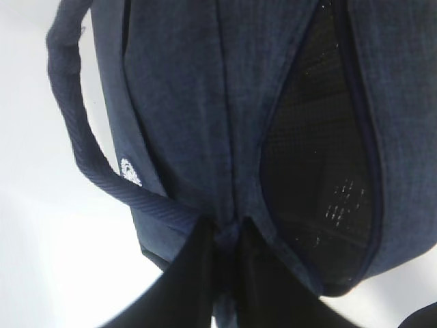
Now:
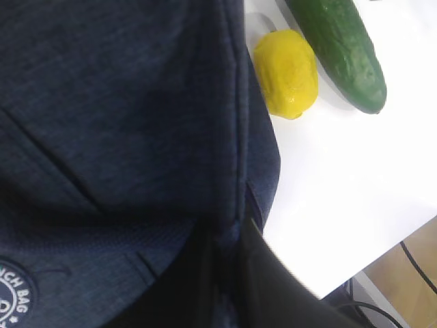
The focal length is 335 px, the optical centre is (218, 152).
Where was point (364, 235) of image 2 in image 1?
out of view
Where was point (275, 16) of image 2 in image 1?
out of view
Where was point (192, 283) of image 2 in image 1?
on the gripper
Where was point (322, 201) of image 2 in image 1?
out of view
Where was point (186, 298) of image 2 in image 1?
on the gripper
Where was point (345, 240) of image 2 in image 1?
out of view
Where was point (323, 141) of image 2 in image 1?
out of view
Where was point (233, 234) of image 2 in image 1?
on the gripper
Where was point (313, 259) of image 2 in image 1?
out of view
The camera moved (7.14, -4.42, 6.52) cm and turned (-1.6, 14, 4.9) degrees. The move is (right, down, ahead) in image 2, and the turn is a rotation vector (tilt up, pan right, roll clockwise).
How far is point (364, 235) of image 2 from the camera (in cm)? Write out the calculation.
Same point in image 1: out of view, so can't triangulate
Estimated depth ≈ 34.7 cm
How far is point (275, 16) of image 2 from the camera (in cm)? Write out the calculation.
Same point in image 1: out of view, so can't triangulate
Estimated depth ≈ 29.4 cm
